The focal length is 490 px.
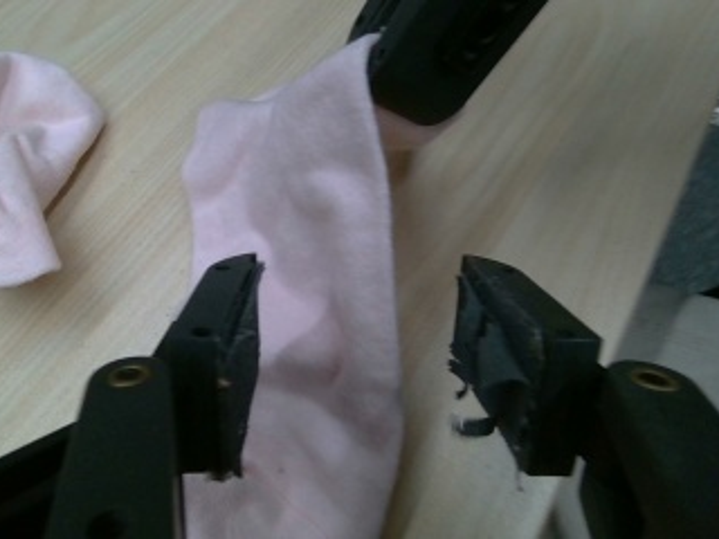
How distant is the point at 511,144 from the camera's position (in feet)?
0.570

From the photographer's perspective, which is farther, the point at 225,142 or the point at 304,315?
the point at 225,142

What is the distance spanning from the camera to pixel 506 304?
0.080m

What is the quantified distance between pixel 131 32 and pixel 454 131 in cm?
14.8

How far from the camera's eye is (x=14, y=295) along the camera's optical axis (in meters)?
0.145

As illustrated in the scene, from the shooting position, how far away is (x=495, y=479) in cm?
12.3

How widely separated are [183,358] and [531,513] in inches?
3.79

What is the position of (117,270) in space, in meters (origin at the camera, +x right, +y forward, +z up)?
(-0.078, 0.149, 0.000)

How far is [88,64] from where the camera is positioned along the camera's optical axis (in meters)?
0.195

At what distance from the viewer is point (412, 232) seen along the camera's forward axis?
0.515 ft

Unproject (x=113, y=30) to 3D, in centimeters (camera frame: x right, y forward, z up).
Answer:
(-10.9, 20.5, 10.6)

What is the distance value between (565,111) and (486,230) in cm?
6.1

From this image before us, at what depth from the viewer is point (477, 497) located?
0.397ft

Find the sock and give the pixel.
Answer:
(313, 279)

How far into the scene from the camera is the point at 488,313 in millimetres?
85

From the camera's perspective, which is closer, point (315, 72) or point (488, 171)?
point (315, 72)

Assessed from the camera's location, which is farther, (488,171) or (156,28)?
(156,28)

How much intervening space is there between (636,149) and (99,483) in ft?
0.607
